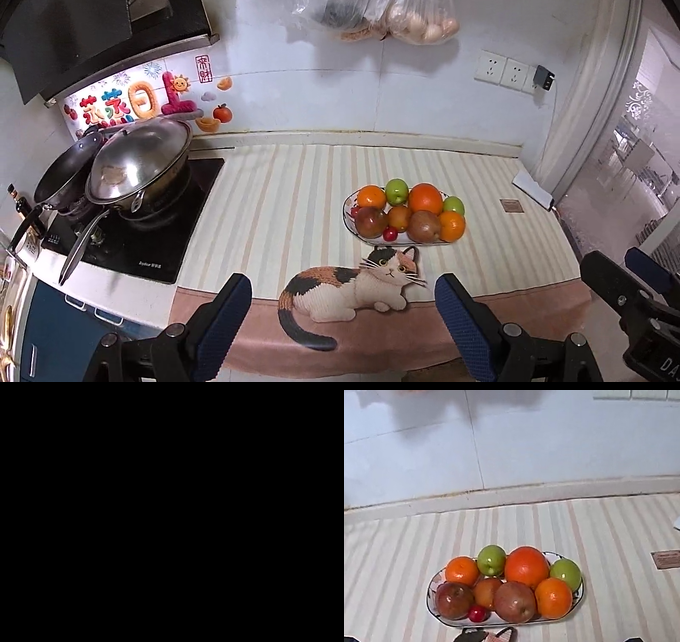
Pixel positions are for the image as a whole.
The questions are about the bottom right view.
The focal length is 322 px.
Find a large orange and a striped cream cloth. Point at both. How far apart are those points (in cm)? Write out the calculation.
Large orange: at (527, 566), depth ≈ 52.2 cm
Striped cream cloth: at (399, 572), depth ≈ 66.8 cm
Difference across the image ≈ 25.5 cm
Depth difference = 66.8 - 52.2 = 14.6 cm
Total distance = sqrt(difference across the image^2 + depth difference^2) = sqrt(25.5^2 + 14.6^2) = 29.4 cm
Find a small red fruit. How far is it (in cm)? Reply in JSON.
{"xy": [476, 613], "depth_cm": 51.9}
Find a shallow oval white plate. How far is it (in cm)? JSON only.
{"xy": [576, 601], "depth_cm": 51.6}
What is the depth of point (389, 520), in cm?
81.6
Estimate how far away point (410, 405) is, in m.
0.625
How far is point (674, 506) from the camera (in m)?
0.692
